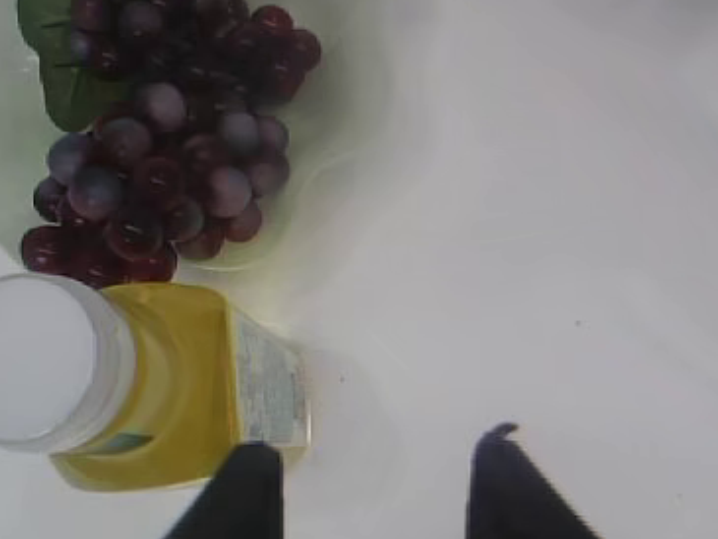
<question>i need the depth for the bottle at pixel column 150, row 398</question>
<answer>Approximately 24.5 cm.</answer>
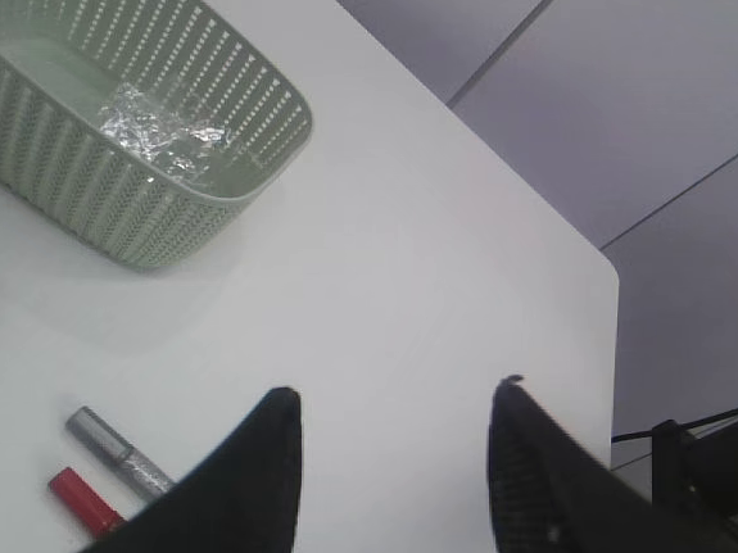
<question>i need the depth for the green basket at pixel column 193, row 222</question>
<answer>Approximately 33.9 cm.</answer>
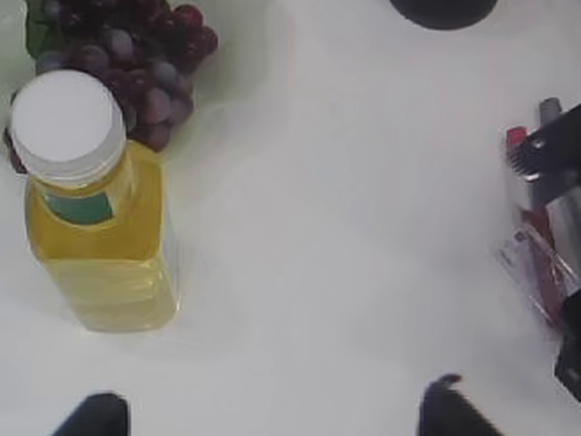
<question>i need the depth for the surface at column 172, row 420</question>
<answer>Approximately 47.3 cm.</answer>
